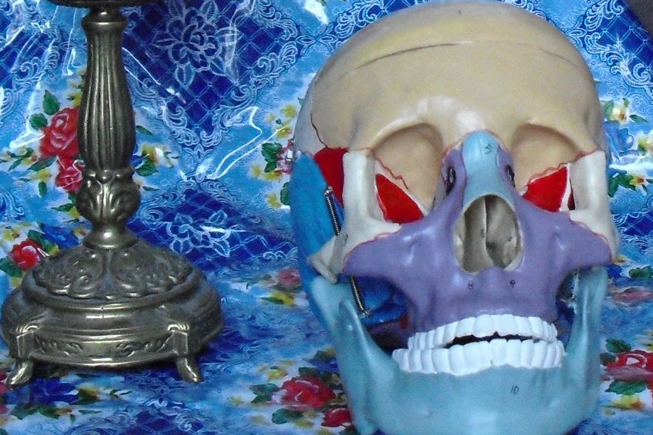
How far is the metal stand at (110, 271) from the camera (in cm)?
71.8
